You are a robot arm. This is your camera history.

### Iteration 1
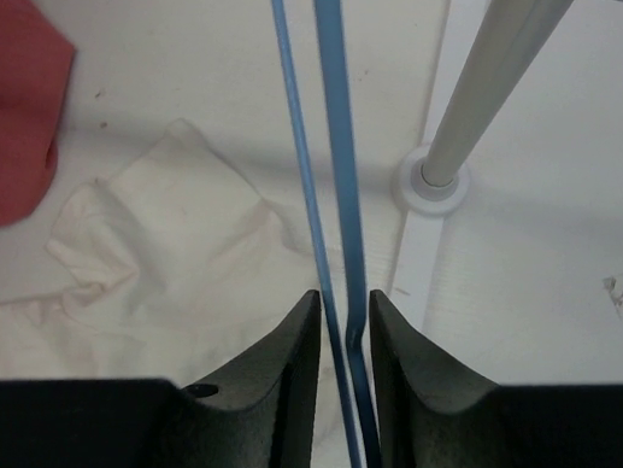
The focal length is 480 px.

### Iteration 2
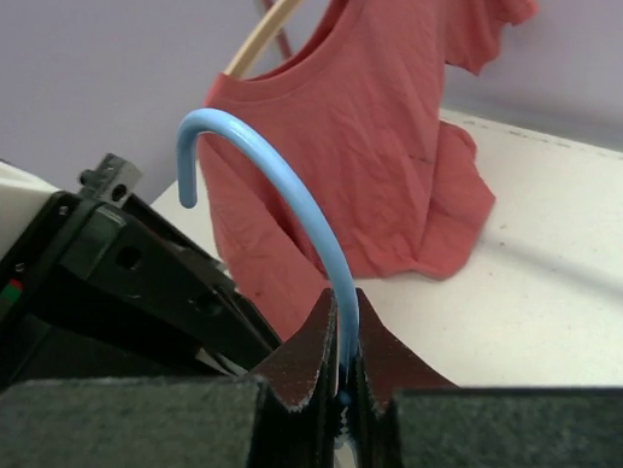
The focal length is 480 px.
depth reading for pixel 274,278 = 47.9 centimeters
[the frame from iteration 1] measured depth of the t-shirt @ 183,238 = 38.3 centimeters
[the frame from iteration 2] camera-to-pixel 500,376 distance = 49.2 centimeters
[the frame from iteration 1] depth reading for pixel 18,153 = 37.7 centimeters
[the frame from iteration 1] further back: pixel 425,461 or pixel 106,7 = pixel 106,7
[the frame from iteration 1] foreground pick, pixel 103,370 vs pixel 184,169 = pixel 103,370
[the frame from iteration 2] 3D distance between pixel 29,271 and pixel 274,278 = 34.4 centimeters
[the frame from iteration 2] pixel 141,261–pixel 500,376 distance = 45.3 centimeters
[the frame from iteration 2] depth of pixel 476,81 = 73.4 centimeters
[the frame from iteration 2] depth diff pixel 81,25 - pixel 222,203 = 29.6 centimeters
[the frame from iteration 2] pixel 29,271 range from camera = 14.0 centimeters
